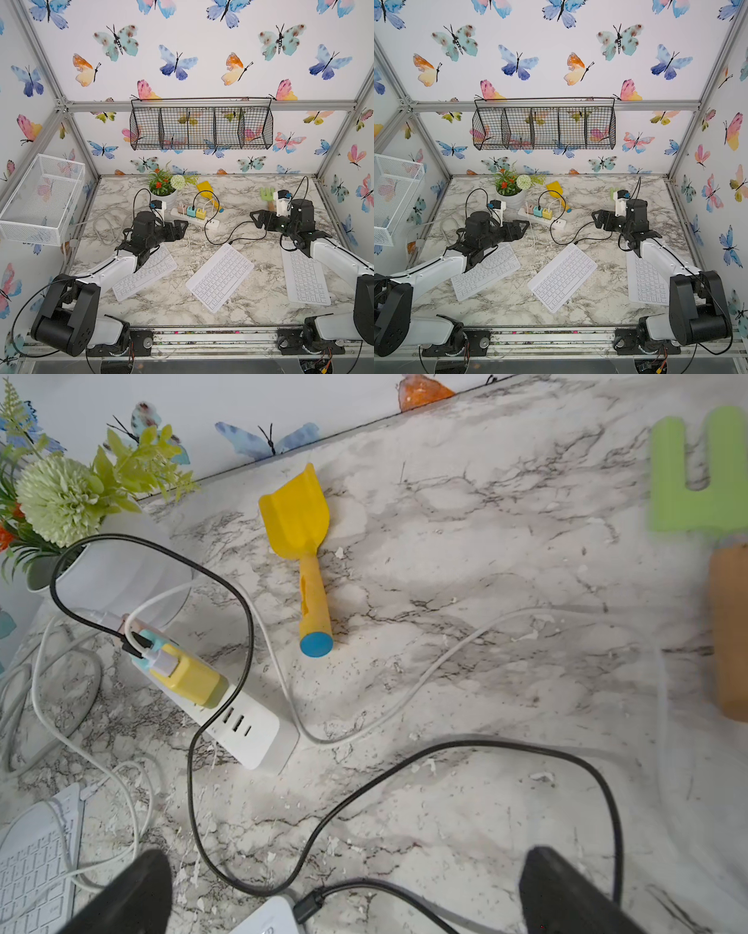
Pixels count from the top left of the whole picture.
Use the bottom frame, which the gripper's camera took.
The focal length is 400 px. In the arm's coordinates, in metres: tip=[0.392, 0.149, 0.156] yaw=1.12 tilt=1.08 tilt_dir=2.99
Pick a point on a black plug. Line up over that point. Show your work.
Black plug: pixel (308, 906)
Where the gripper would land: (474, 891)
Offset right in the picture ≈ -0.098 m
Offset up in the picture ≈ -0.008 m
Picture right, in the arm's axes = (cos(yaw), sin(yaw)) = (cos(1.12), sin(1.12)) = (0.436, 0.900)
Picture up, in the arm's axes = (-sin(yaw), cos(yaw)) = (-0.900, 0.436)
Move = offset right · picture right + offset up · picture up = -0.098 · (0.436, 0.900) + (-0.008) · (-0.900, 0.436) = (-0.036, -0.092) m
New position = tip + move = (0.392, 0.149) + (-0.036, -0.092) = (0.356, 0.057) m
Distance to move = √((-0.036)² + (-0.092)²) = 0.099 m
Lined up before the move (within 0.02 m)? 0.099 ≥ 0.02, so no
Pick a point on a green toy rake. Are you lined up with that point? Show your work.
Green toy rake: pixel (738, 495)
Where the gripper would land: (474, 891)
Offset right in the picture ≈ 0.173 m
Offset up in the picture ≈ 0.176 m
Picture right, in the arm's axes = (cos(yaw), sin(yaw)) = (cos(1.12), sin(1.12)) = (0.436, 0.900)
Picture up, in the arm's axes = (-sin(yaw), cos(yaw)) = (-0.900, 0.436)
Move = offset right · picture right + offset up · picture up = 0.173 · (0.436, 0.900) + 0.176 · (-0.900, 0.436) = (-0.083, 0.232) m
New position = tip + move = (0.392, 0.149) + (-0.083, 0.232) = (0.309, 0.381) m
Distance to move = √((-0.083)² + 0.232²) = 0.246 m
Lined up (within 0.02 m)? 0.246 ≥ 0.02, so no
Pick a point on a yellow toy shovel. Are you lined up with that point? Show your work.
Yellow toy shovel: pixel (299, 539)
Where the gripper would land: (474, 891)
Offset right in the picture ≈ -0.122 m
Offset up in the picture ≈ 0.283 m
Picture right, in the arm's axes = (cos(yaw), sin(yaw)) = (cos(1.12), sin(1.12)) = (0.436, 0.900)
Picture up, in the arm's axes = (-sin(yaw), cos(yaw)) = (-0.900, 0.436)
Move = offset right · picture right + offset up · picture up = -0.122 · (0.436, 0.900) + 0.283 · (-0.900, 0.436) = (-0.308, 0.014) m
New position = tip + move = (0.392, 0.149) + (-0.308, 0.014) = (0.084, 0.163) m
Distance to move = √((-0.308)² + 0.014²) = 0.308 m
Lined up (within 0.02 m)? 0.308 ≥ 0.02, so no
